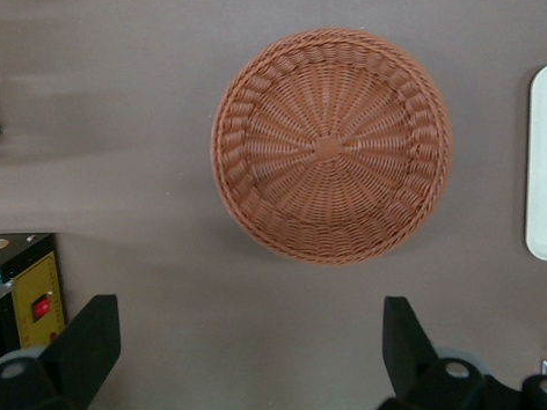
Question: gripper has to go right for the wicker basket at x=332, y=145?
Answer: yes

Question: How far forward until the jaws are level with the wicker basket at x=332, y=145?
Answer: approx. 43.1 cm

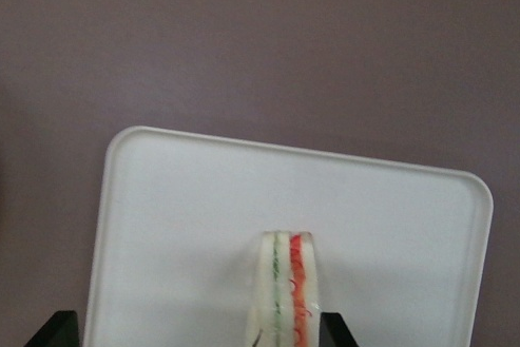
Question: gripper has to go right for the tray at x=167, y=203?
Answer: no

Question: How far forward until the jaws are level with the tray at x=167, y=203?
Answer: approx. 24.4 cm

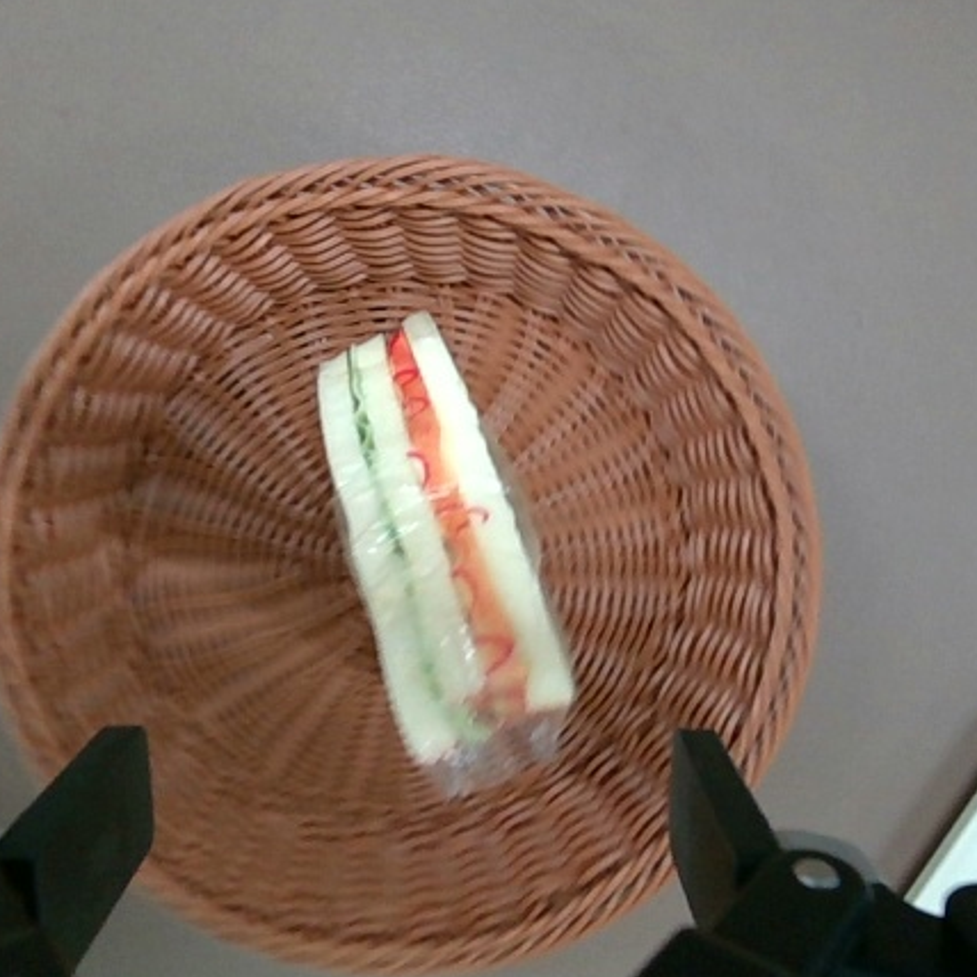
Question: How far forward until the jaws are level with the sandwich at x=432, y=551?
Answer: approx. 9.6 cm

